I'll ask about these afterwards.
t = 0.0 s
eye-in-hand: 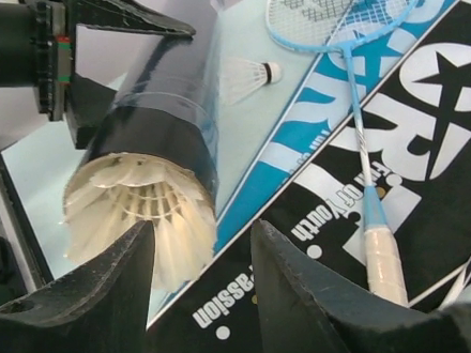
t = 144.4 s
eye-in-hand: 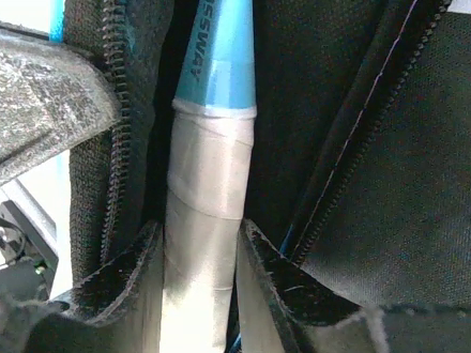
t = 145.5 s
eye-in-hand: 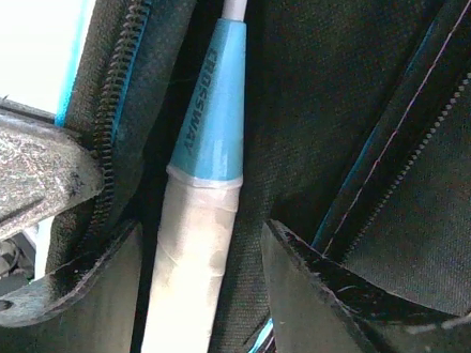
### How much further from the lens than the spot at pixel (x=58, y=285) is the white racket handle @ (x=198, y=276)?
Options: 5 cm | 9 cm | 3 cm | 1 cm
5 cm

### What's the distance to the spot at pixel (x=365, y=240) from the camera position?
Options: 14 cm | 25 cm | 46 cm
14 cm

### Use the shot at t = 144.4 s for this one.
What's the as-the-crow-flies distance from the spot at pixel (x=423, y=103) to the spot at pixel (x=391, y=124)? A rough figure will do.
1 cm

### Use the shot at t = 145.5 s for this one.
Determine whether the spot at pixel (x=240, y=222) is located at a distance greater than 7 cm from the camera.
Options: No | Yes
Yes

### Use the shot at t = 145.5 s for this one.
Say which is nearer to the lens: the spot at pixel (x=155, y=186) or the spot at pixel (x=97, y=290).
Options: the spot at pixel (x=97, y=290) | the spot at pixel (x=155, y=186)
the spot at pixel (x=97, y=290)

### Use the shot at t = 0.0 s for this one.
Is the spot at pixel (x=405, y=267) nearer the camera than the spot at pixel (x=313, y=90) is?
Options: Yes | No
Yes

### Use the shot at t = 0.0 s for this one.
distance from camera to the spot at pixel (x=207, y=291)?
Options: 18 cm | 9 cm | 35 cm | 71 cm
35 cm

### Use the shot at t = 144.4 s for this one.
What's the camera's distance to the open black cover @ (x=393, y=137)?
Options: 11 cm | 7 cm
11 cm

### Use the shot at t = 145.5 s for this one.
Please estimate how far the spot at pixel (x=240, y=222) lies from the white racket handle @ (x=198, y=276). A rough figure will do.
2 cm

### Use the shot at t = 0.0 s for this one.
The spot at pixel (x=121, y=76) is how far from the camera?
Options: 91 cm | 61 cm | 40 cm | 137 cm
61 cm

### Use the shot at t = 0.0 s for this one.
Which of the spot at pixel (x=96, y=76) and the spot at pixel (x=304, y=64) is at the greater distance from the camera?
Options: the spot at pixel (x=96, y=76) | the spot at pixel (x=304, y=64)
the spot at pixel (x=96, y=76)

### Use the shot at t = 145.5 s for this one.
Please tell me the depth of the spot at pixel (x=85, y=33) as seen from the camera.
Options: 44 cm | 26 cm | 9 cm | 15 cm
9 cm

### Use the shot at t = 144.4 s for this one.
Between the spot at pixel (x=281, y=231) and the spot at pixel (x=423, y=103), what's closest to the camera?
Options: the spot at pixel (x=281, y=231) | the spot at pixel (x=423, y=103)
the spot at pixel (x=423, y=103)

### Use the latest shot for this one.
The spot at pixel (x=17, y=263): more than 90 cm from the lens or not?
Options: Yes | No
No

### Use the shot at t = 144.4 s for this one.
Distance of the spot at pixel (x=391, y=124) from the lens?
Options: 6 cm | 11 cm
11 cm

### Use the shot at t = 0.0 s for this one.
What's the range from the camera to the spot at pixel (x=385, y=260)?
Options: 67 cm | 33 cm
33 cm

